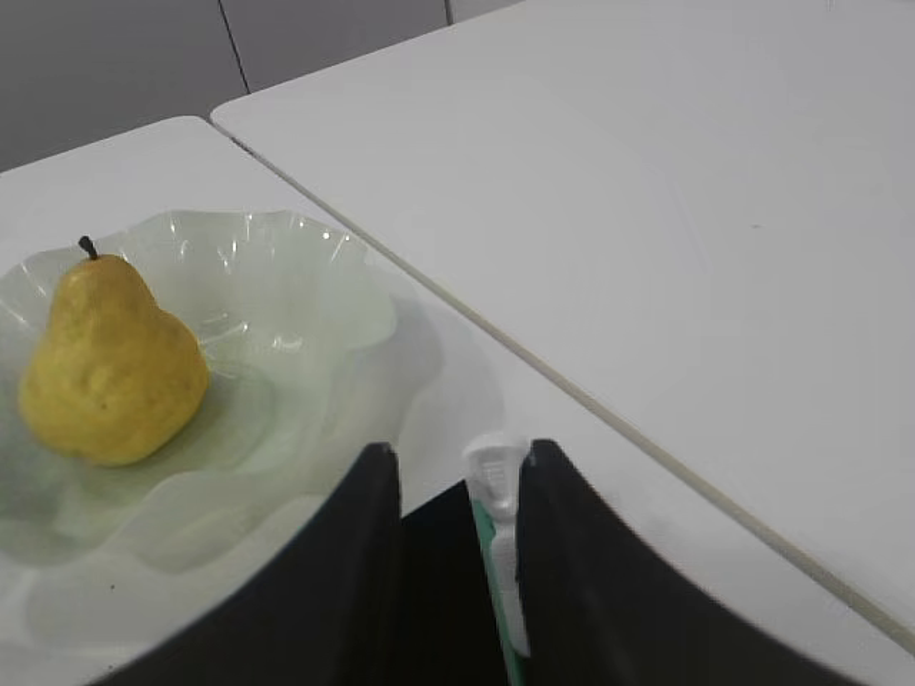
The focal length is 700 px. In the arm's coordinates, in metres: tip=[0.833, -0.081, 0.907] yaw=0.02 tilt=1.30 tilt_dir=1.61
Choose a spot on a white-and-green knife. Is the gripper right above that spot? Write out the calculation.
White-and-green knife: pixel (496, 516)
Spot straight below the gripper: (473, 622)
Gap right in the image ≈ 0.006 m
Gap up in the image ≈ 0.014 m
Image right, in the arm's axes = (cos(yaw), sin(yaw)) = (cos(0.02), sin(0.02)) = (1.000, 0.020)
Image up, in the arm's axes = (-sin(yaw), cos(yaw)) = (-0.020, 1.000)
Move = gap right × image right + gap up × image up = 0.006 × (1.000, 0.020) + 0.014 × (-0.020, 1.000) = (0.006, 0.014) m
Goal = tip + move = (0.833, -0.081) + (0.006, 0.014) = (0.839, -0.067) m
Distance to move = √(0.006² + 0.014²) = 0.015 m
Lined up (within 0.02 m)? 0.015 < 0.02, so yes
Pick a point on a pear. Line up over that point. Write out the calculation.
Pear: pixel (113, 375)
Spot straight below the gripper: (473, 622)
Gap right in the image ≈ -0.143 m
Gap up in the image ≈ 0.133 m
Image right, in the arm's axes = (cos(yaw), sin(yaw)) = (cos(0.02), sin(0.02)) = (1.000, 0.020)
Image up, in the arm's axes = (-sin(yaw), cos(yaw)) = (-0.020, 1.000)
Move = gap right × image right + gap up × image up = -0.143 × (1.000, 0.020) + 0.133 × (-0.020, 1.000) = (-0.146, 0.130) m
Goal = tip + move = (0.833, -0.081) + (-0.146, 0.130) = (0.687, 0.049) m
Distance to move = √((-0.146)² + 0.130²) = 0.195 m
Lined up before moving (within 0.02 m)? 0.195 ≥ 0.02, so no
